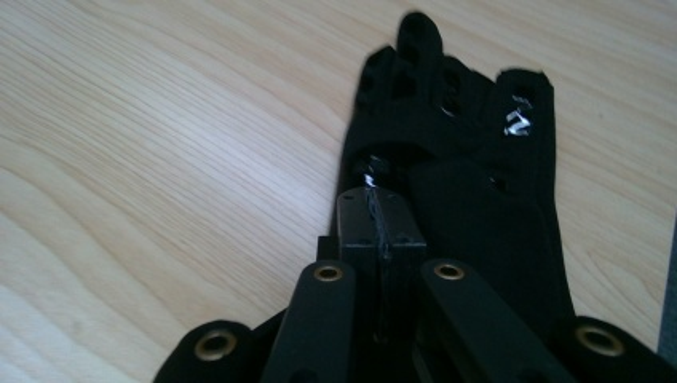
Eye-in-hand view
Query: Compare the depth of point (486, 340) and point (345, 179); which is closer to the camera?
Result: Point (486, 340)
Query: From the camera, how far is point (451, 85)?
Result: 171mm
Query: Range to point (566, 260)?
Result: 146mm
